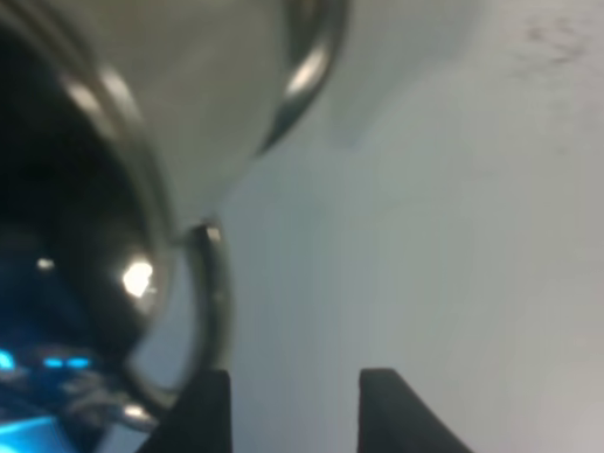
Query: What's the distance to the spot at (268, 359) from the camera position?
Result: 22.7 cm.
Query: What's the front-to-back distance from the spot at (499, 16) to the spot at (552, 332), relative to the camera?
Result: 4.9 cm.
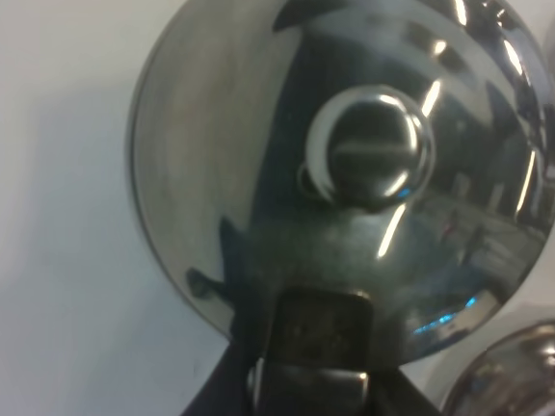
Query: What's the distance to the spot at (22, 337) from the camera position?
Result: 24.1 cm.
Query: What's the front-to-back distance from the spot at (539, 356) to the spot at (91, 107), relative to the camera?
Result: 4.3 cm.
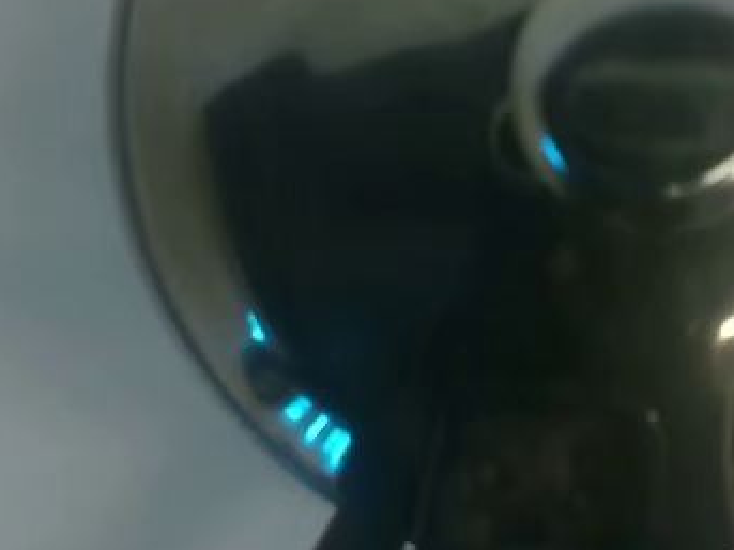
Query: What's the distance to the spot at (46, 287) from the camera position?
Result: 20.4 cm.
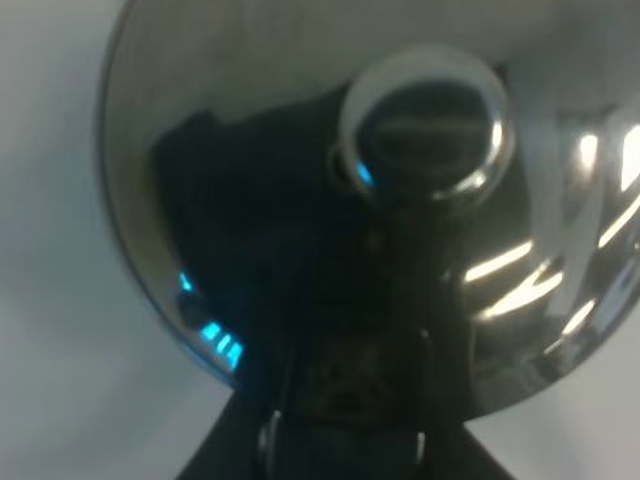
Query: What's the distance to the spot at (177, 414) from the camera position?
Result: 19.7 cm.
